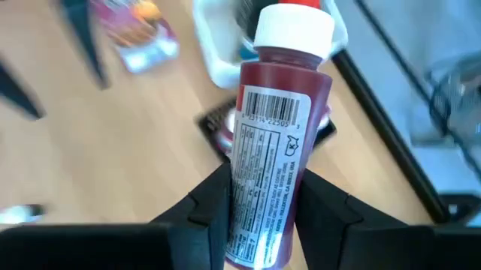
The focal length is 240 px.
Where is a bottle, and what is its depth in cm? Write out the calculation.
Pixel: (284, 89)
Endpoints: (235, 131), (314, 142)
Size in the image = sqrt((314 - 235)^2 + (142 - 131)^2) = 80 px
True size ≈ 2.8 cm
Depth = focal length * true size / size in the image = 240 * 2.8 / 80 = 8.4 cm
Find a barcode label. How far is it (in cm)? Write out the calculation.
Pixel: (273, 107)
Endpoints: (247, 103), (297, 112)
Size in the image = sqrt((297 - 247)^2 + (112 - 103)^2) = 51 px
True size ≈ 1.7 cm
Depth = focal length * true size / size in the image = 240 * 1.7 / 51 = 8.0 cm
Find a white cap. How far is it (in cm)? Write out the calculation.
Pixel: (294, 26)
Endpoints: (259, 22), (332, 35)
Size in the image = sqrt((332 - 259)^2 + (35 - 22)^2) = 74 px
True size ≈ 2.5 cm
Depth = focal length * true size / size in the image = 240 * 2.5 / 74 = 8.1 cm
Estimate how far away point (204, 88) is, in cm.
36.1
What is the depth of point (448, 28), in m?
1.777
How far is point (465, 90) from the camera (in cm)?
136.6
